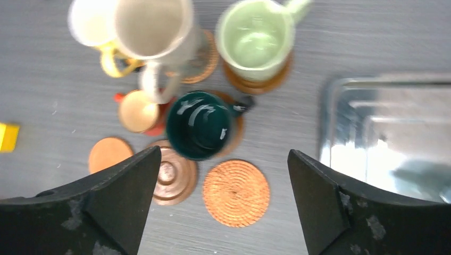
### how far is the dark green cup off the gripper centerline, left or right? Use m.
left 0.038 meters

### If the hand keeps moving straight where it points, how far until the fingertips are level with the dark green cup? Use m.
0.149 meters

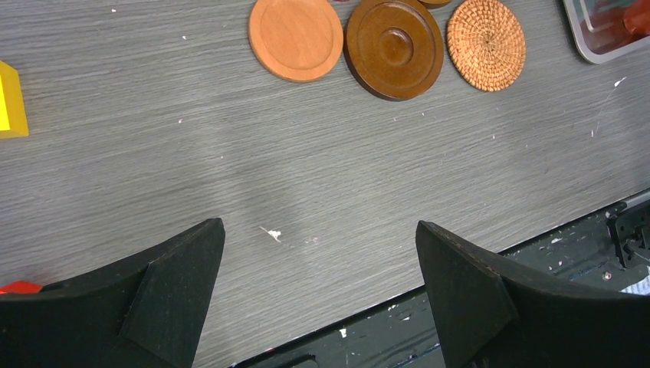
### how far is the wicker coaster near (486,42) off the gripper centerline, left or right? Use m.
right 0.188 meters

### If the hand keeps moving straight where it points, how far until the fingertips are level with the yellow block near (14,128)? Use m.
0.099 meters

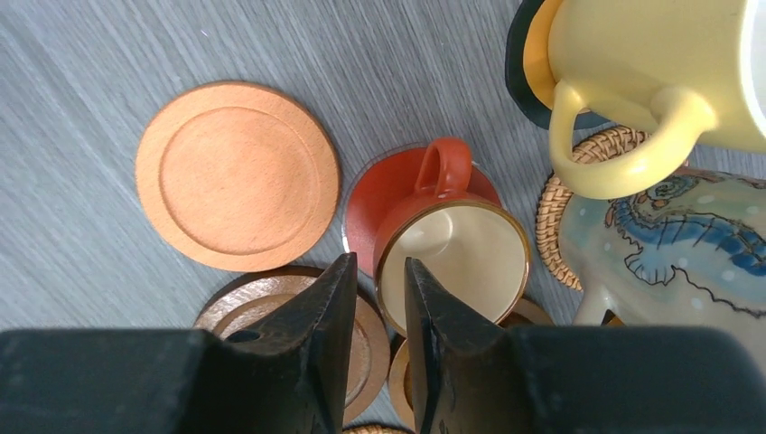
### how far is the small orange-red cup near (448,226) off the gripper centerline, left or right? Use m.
right 0.033 meters

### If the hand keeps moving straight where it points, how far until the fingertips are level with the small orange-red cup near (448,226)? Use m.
0.034 meters

